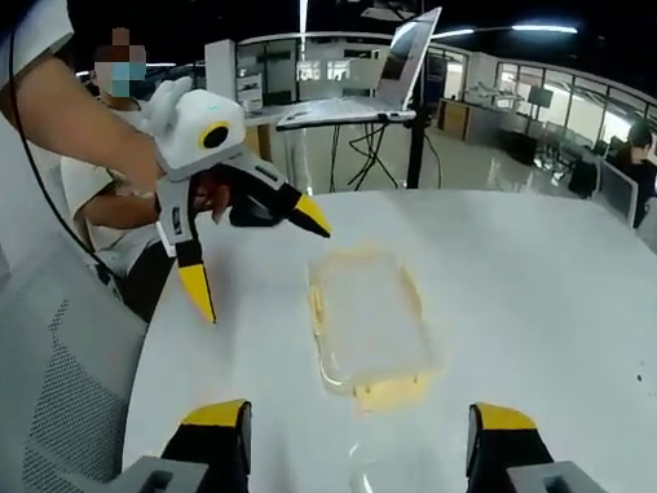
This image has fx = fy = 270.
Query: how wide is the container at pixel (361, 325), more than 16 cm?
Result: no
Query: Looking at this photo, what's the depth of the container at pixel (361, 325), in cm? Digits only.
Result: 27
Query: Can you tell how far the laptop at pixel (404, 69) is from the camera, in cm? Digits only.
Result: 45
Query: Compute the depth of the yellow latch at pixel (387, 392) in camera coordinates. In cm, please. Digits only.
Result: 21
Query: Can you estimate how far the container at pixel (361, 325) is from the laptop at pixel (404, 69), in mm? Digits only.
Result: 528
